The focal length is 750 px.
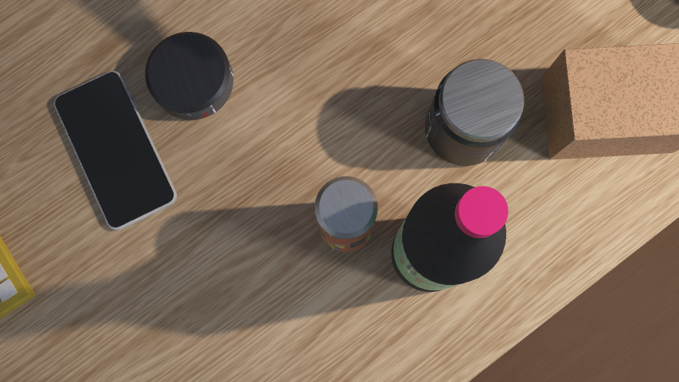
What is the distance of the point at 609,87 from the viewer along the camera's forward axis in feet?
2.266

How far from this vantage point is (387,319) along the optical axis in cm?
74.1

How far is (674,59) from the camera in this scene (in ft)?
2.279

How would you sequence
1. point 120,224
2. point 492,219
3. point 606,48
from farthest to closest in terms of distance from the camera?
1. point 120,224
2. point 606,48
3. point 492,219

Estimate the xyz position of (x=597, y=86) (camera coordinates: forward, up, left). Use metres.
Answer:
(0.691, 0.097, -0.237)

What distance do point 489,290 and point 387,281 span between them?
0.331ft

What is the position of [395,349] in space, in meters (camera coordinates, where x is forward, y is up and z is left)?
(0.736, -0.155, -0.055)

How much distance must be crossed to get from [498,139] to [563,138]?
0.080 m

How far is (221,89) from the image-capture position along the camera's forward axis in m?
0.747

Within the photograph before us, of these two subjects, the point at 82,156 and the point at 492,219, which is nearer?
the point at 492,219

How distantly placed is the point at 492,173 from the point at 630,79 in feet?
0.517

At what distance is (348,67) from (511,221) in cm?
23.0

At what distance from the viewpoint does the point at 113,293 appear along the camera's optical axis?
0.747 m

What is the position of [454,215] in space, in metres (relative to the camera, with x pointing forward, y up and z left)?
(0.478, -0.016, -0.073)

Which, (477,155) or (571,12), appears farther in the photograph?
(571,12)

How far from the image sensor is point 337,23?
0.793m

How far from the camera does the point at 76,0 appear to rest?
2.625 ft

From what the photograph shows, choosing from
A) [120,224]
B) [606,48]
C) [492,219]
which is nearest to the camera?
[492,219]

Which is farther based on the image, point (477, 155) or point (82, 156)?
point (82, 156)

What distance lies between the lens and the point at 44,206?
0.763 m

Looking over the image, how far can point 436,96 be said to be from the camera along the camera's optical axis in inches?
27.03

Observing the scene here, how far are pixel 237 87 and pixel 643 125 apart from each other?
1.308 feet

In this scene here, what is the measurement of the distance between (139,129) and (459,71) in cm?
32.9
